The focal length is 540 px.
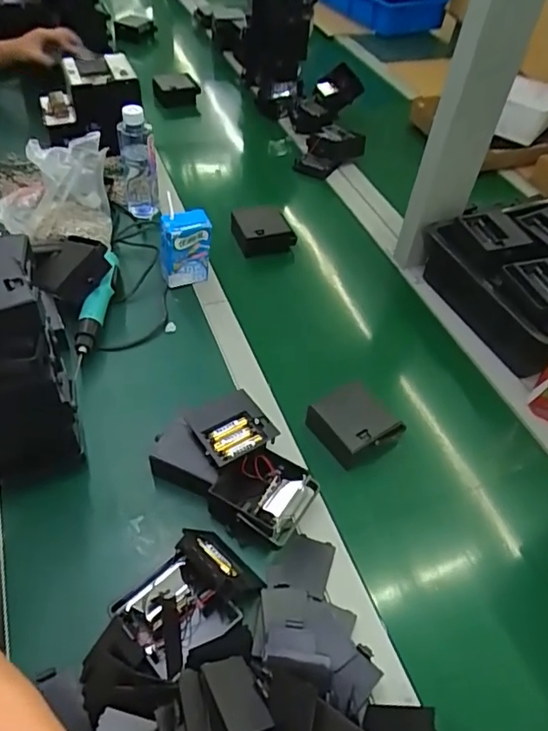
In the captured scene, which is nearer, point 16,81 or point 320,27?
point 16,81

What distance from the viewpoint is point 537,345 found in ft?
2.49

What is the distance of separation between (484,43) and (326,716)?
74.7 cm

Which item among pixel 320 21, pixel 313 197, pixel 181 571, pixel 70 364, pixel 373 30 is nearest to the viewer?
pixel 181 571

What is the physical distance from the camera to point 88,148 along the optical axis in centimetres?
87.3

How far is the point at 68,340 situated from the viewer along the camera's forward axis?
732mm

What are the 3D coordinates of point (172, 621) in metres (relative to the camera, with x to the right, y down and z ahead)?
(-0.095, 0.239, 0.509)

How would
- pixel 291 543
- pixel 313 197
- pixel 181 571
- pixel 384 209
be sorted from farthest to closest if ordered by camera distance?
pixel 313 197 > pixel 384 209 > pixel 291 543 > pixel 181 571

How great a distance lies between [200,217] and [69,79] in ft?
1.68

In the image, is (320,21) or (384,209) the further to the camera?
(320,21)

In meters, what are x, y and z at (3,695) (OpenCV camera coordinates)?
(-0.144, 0.176, 0.290)

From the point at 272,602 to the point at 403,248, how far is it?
0.62 m

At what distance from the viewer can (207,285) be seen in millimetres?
877

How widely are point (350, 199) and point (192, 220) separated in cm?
49.2

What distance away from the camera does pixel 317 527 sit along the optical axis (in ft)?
1.95

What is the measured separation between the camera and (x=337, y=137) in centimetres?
116.6

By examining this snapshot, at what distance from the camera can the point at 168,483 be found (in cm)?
61.8

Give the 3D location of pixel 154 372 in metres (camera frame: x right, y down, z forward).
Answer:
(-0.168, 0.010, 0.763)

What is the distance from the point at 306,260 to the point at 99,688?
0.74m

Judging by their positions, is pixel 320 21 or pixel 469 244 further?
pixel 320 21

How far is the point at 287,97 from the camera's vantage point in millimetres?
1342

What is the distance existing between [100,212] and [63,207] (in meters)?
0.06

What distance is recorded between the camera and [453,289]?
0.88 metres
